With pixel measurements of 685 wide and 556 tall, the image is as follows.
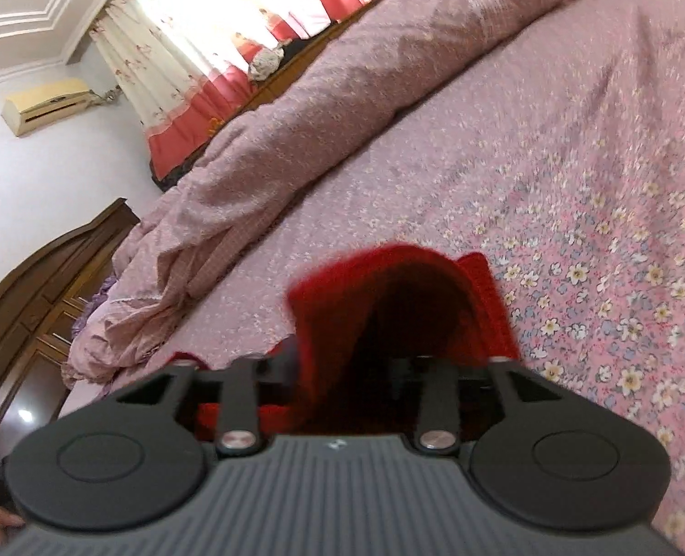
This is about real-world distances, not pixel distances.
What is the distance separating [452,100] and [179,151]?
2.450 meters

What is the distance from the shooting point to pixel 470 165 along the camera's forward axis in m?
0.288

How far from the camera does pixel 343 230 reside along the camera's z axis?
0.396 meters

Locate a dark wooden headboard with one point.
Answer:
[36,298]

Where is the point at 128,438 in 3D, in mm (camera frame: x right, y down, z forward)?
(-41, 32, 51)

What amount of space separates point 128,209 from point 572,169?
2.402 metres

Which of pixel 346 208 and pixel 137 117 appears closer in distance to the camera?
pixel 346 208

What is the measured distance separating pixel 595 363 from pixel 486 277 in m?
0.075

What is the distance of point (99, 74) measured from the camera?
202.5cm

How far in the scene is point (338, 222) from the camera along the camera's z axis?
42.1 centimetres

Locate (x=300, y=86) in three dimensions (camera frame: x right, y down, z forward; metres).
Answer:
(-0.073, -0.335, 0.526)

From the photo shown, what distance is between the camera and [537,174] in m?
0.213

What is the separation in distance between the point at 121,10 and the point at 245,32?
3.832 feet

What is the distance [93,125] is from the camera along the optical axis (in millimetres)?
1962

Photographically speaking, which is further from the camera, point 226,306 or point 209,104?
point 209,104

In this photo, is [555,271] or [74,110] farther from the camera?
[74,110]

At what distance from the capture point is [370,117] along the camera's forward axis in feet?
1.650

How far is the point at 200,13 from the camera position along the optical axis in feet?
6.045
